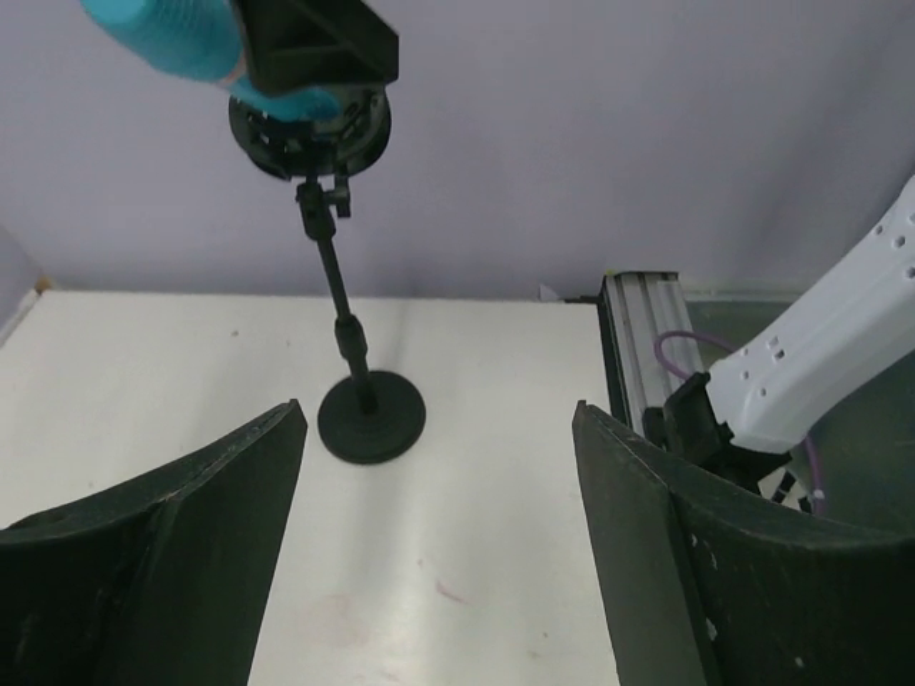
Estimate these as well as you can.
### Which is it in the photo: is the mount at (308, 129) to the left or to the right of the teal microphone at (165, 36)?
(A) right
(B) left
A

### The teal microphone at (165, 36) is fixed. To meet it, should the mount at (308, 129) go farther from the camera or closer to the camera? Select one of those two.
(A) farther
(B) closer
B

